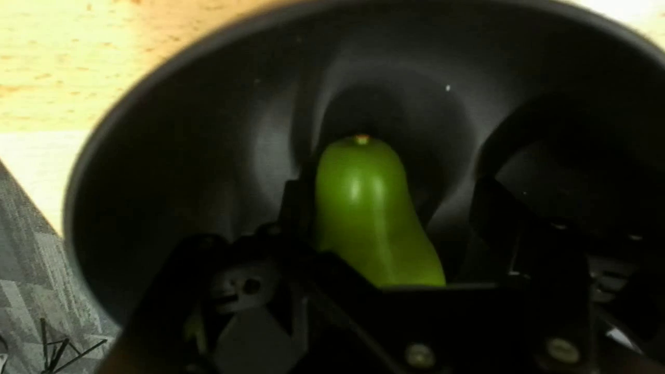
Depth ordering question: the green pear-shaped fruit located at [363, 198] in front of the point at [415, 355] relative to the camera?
No.
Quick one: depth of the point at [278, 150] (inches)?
5.9 in.
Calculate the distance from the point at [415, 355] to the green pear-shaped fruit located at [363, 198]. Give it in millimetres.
71 mm.
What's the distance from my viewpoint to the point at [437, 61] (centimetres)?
12.5 cm.
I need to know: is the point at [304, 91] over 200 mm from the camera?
No.
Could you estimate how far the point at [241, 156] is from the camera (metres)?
0.148 m.
